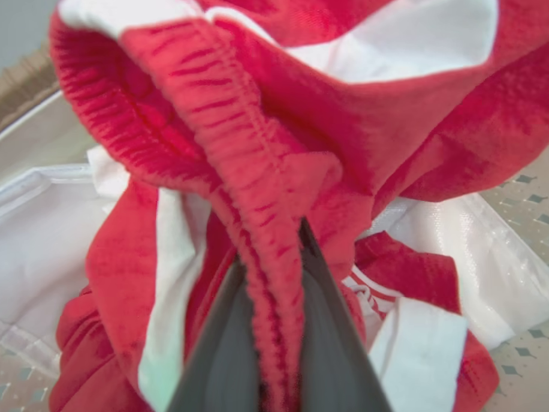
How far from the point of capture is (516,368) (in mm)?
146

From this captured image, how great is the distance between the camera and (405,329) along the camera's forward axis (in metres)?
0.108

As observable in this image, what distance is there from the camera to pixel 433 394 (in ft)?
0.335

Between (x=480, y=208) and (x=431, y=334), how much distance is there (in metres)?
0.107

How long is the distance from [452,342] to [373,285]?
45mm

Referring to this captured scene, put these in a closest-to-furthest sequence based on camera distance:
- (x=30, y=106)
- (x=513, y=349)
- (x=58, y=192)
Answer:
1. (x=30, y=106)
2. (x=58, y=192)
3. (x=513, y=349)

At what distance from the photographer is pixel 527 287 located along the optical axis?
0.541ft

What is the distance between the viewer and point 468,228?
17.6 centimetres

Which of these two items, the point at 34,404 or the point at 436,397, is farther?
the point at 34,404

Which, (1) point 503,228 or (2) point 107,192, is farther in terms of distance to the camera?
(1) point 503,228

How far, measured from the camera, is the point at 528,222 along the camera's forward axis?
16.4 cm

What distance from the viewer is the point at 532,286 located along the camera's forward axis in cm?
16.3

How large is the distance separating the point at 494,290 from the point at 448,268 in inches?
1.99

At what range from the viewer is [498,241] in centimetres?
17.3

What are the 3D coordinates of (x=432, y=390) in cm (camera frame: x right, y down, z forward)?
(5.6, 6.5, 10.2)

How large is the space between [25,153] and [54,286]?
0.067 m

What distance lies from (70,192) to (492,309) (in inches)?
9.24

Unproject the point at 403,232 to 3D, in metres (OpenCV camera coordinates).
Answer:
(0.079, 0.016, 0.179)

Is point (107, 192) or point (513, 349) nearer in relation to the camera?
point (107, 192)

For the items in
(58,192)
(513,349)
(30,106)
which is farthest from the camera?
(513,349)

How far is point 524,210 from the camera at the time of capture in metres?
0.164

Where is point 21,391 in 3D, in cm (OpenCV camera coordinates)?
(-11.6, 8.5, 12.7)

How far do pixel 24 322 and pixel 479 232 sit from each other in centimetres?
24.9
